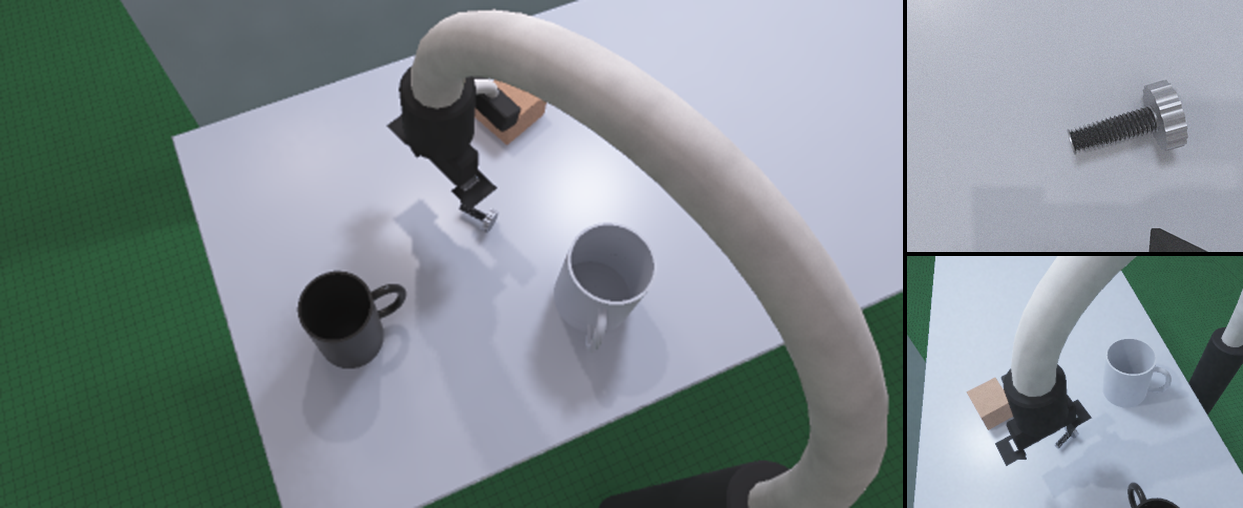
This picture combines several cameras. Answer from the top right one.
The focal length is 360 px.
(1) How far are the fingers' ends from the bolt at column 1140, row 122? Measure in centimetres. A rough figure will do. Digits only.
Solution: 8
